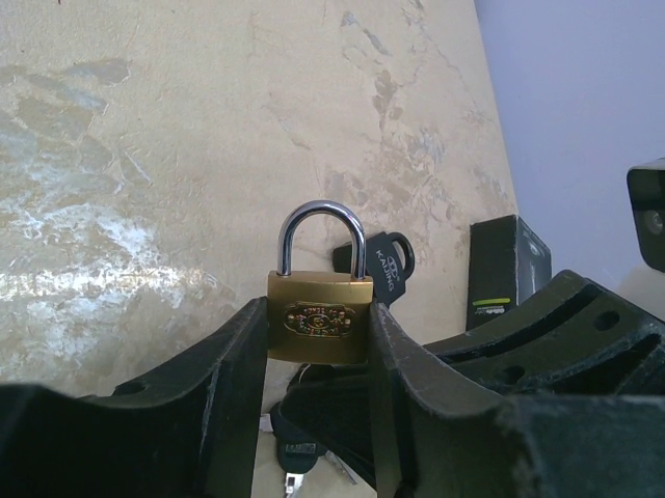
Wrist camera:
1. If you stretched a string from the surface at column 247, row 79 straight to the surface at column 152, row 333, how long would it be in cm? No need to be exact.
18
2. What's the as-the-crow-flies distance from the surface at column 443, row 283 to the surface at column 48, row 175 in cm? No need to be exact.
33
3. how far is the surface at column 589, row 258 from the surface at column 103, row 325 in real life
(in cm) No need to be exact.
61
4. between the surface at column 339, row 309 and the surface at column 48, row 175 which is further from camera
surface at column 48, row 175
